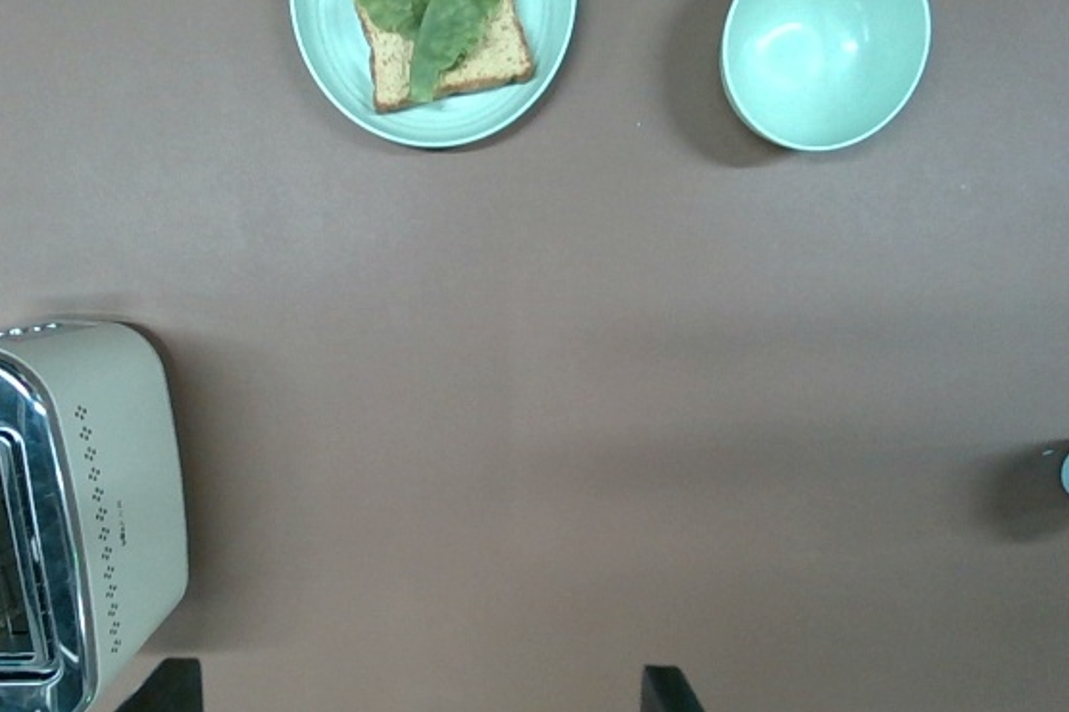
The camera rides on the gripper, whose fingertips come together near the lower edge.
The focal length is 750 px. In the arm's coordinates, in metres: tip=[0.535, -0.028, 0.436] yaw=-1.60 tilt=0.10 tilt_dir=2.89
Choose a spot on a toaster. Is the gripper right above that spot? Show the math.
Toaster: at (120, 512)
Spot straight below the gripper: (468, 402)
Error right in the image ≈ -0.232 m
Error up in the image ≈ -0.052 m
Image right, in the arm's axes = (cos(yaw), sin(yaw)) = (cos(-1.60), sin(-1.60)) = (-0.029, -1.000)
Image up, in the arm's axes = (-sin(yaw), cos(yaw)) = (1.000, -0.029)
Move = error right × image right + error up × image up = -0.232 × (-0.029, -1.000) + (-0.052) × (1.000, -0.029) = (-0.045, 0.234) m
New position = tip + move = (0.535, -0.028) + (-0.045, 0.234) = (0.490, 0.206) m
Length of the move = √((-0.045)² + 0.234²) = 0.238 m
Lined up (within 0.02 m)? 0.238 ≥ 0.02, so no
